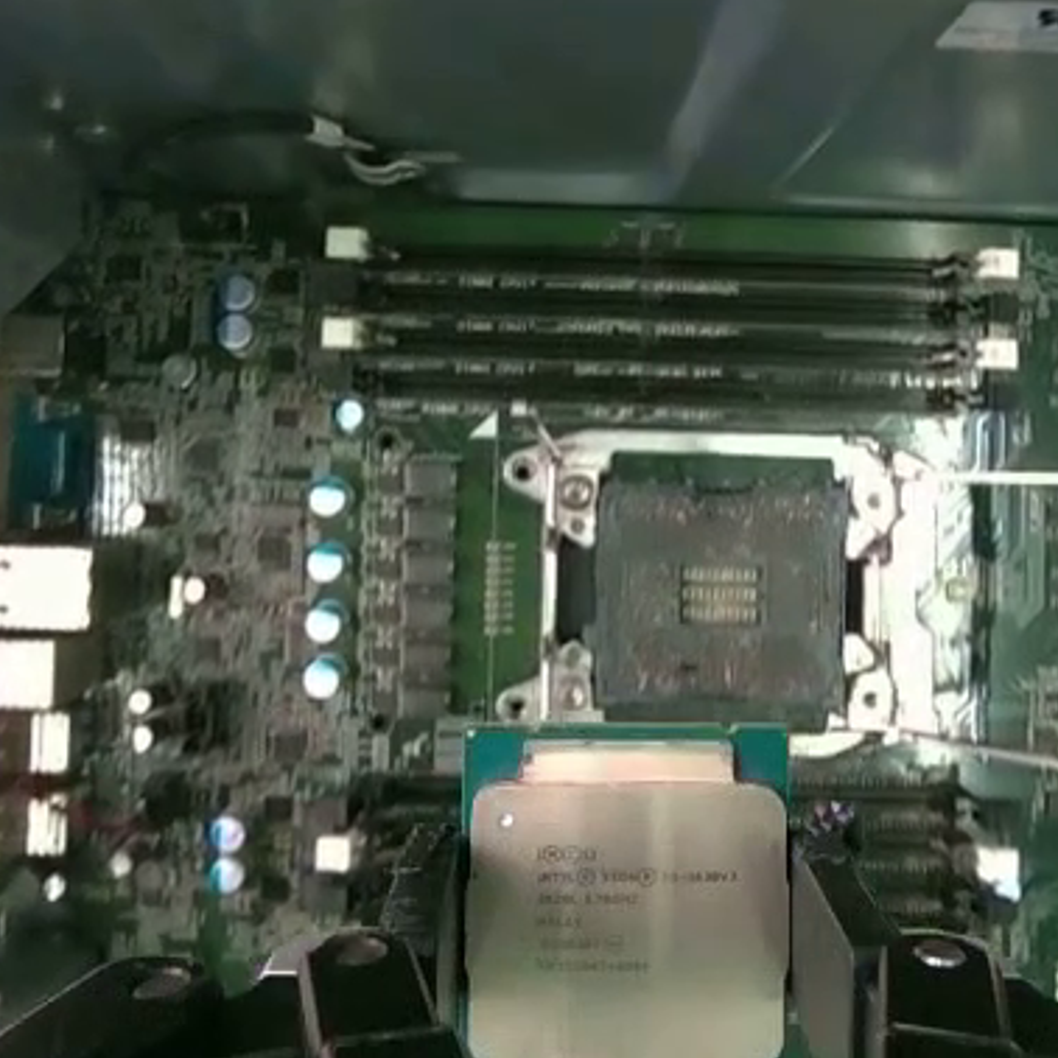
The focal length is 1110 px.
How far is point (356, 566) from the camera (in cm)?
26.2
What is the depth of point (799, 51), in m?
0.170
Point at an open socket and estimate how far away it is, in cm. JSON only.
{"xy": [723, 580], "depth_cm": 26.2}
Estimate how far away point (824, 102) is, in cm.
19.3
